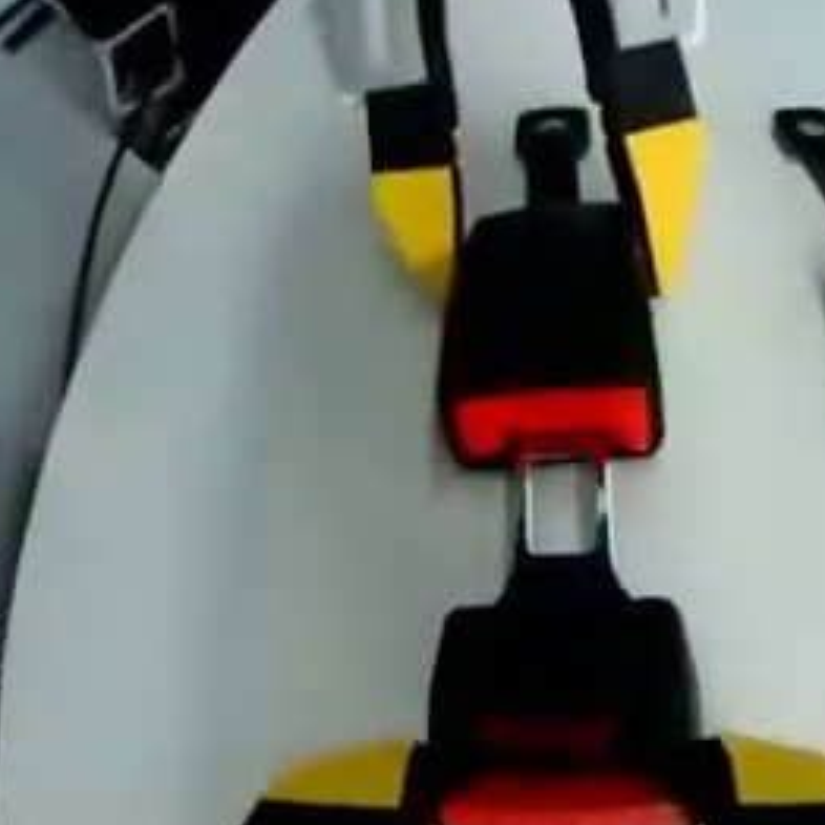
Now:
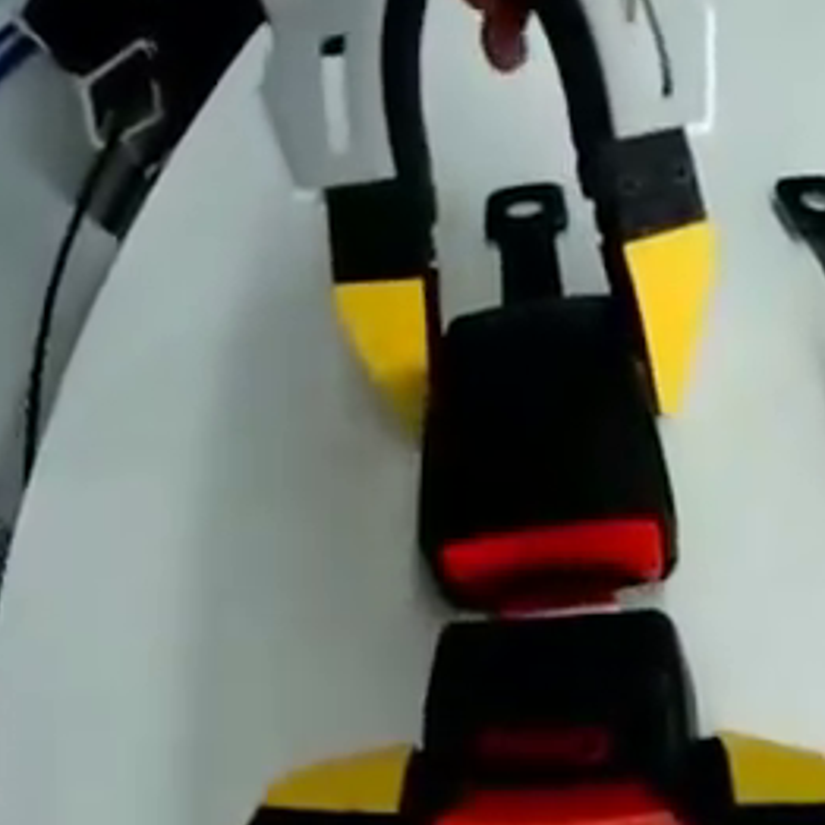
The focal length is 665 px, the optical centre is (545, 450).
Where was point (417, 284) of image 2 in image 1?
[445, 175]
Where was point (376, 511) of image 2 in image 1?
[401, 386]
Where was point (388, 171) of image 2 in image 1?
[421, 77]
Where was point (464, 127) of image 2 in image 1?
[488, 55]
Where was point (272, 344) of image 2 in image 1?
[307, 252]
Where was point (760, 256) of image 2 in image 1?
[757, 175]
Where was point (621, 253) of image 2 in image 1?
[623, 145]
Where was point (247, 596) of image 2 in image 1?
[279, 464]
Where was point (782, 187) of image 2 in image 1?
[780, 116]
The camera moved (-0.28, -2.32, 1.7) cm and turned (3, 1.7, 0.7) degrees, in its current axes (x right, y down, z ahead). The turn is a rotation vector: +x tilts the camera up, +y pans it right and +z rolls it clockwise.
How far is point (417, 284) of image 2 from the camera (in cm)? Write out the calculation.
In image 1: (445, 175)
Lens distortion: too large to triangulate
Depth by eye ~ 14.4 cm
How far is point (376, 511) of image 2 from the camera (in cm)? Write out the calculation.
In image 1: (401, 386)
Lens distortion: small
Without the rotation = (401, 386) rotated by (-3, -1.7, -0.7) degrees = (380, 423)
Disparity in y = 423 - 511 = -88 px
Pixels from centre = 423 - 450 = -27 px
Depth = (focal length * move down - pixels from centre * move ahead) / disparity = (665 * (-2.32) - (-27) * 1.7) / (-88) = (-1542.8 - (-45.9)) / (-88) = -1496.9 / (-88) = 17.0 cm
